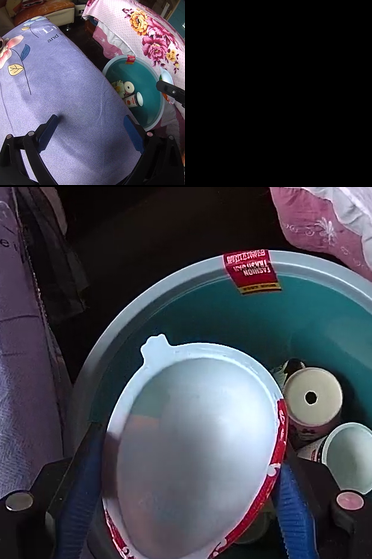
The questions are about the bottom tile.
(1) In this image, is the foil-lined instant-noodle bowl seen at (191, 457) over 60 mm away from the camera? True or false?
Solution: True.
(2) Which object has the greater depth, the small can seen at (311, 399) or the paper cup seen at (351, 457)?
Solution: The small can.
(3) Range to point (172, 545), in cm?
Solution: 10 cm.
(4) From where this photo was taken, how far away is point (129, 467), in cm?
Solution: 11 cm.
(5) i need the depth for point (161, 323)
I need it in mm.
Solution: 262 mm.
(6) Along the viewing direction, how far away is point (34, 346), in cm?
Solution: 23 cm.
